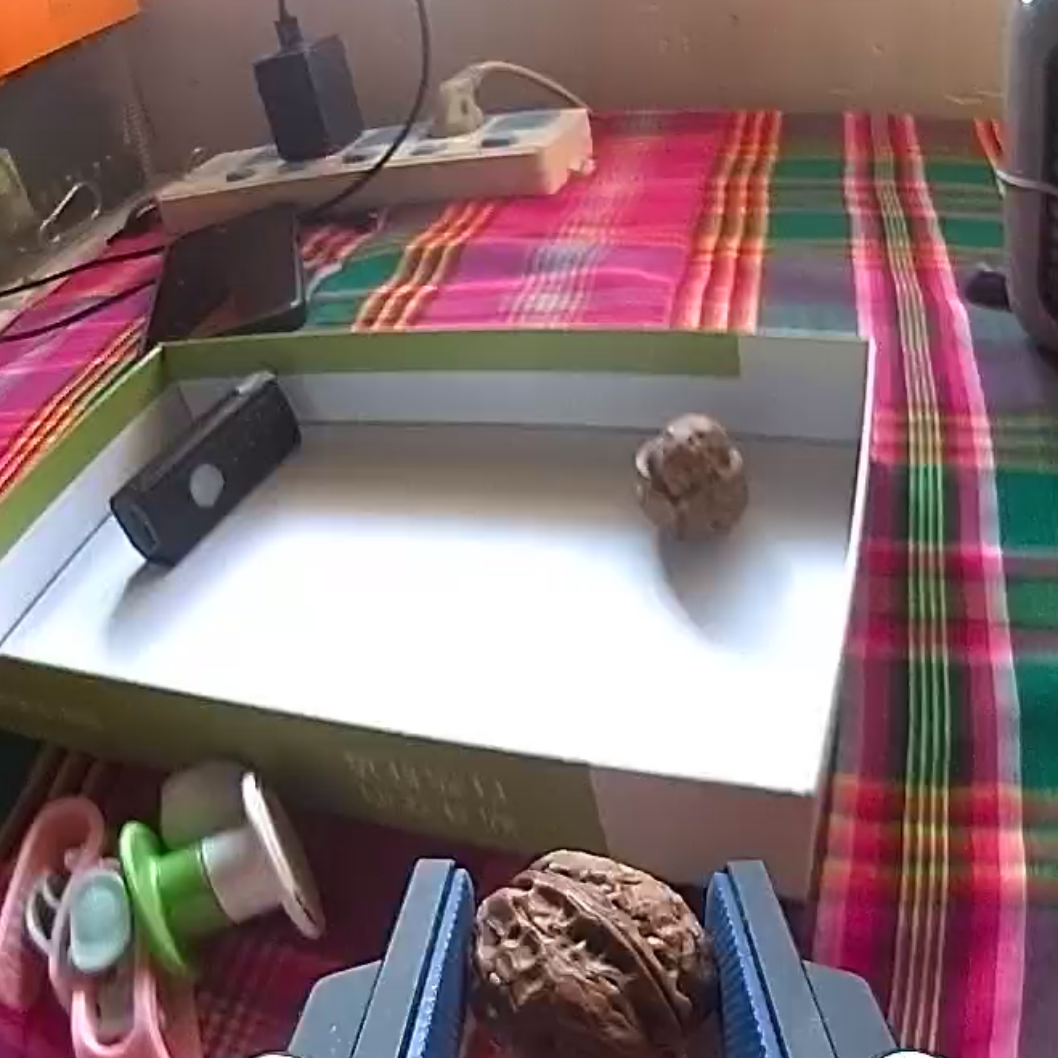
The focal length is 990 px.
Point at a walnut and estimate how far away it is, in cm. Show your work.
Position in the image: (590, 967)
Endpoints: (481, 904), (691, 1035)
Size in the image = √((691 − 481)² + (1035 − 904)²) = 248 px
True size ≈ 2.9 cm
Distance = focal length × true size ÷ size in the image = 990 × 2.9 ÷ 248 = 11.6 cm
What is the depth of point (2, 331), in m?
0.47
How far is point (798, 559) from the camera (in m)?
0.24
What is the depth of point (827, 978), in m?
0.10
